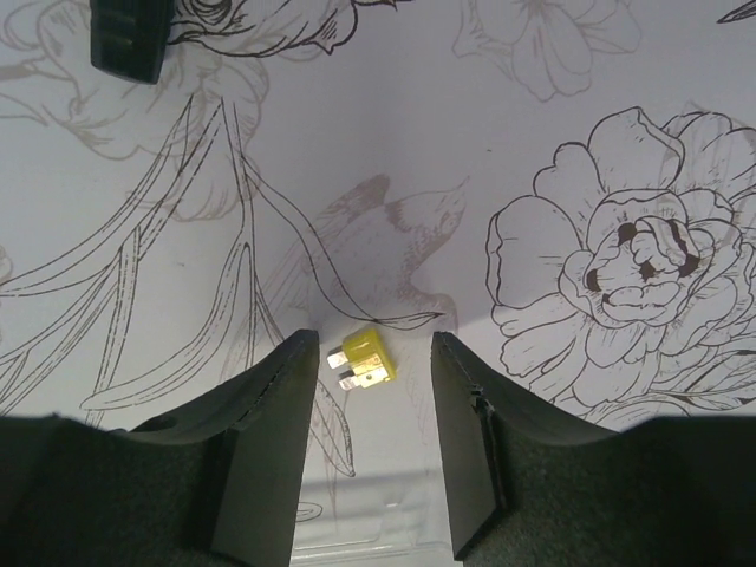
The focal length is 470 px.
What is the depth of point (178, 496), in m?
0.05
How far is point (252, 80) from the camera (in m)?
0.13
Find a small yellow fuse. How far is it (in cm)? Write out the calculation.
Position in the image: (363, 351)
Edge pixels: (348, 337), (370, 385)
Apparent size = sqrt((370 - 348)**2 + (385 - 337)**2) = 53 px
True size ~ 1.8 cm
Depth = focal length * true size / apparent size = 470 * 1.8 / 53 = 16.0 cm
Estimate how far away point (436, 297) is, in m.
0.15
